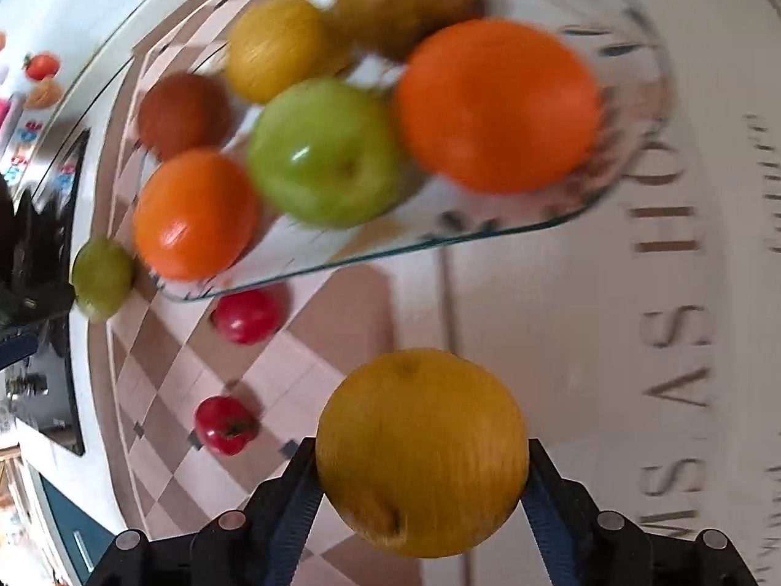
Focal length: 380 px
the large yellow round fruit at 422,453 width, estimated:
2.2 inches
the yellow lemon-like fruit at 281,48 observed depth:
4.2 inches
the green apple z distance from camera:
3.9 inches
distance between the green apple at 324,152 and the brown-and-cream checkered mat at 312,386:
4.2 inches
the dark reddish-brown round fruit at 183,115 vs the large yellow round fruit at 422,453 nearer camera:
The large yellow round fruit
